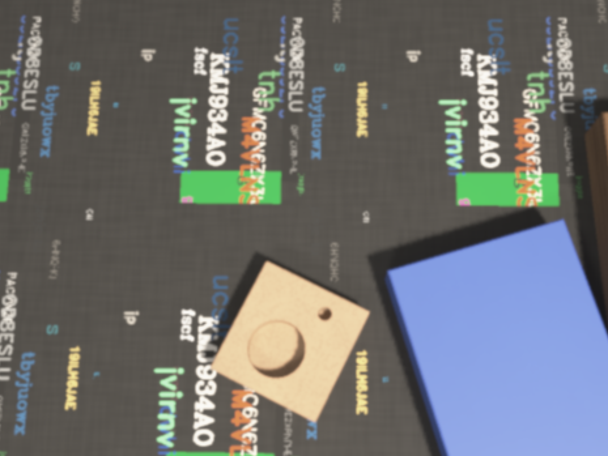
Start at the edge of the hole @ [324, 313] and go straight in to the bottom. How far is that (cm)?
0.9
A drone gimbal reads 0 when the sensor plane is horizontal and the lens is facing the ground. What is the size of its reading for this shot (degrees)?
14
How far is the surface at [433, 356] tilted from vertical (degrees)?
90
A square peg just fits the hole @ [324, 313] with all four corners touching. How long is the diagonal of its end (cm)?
0.7
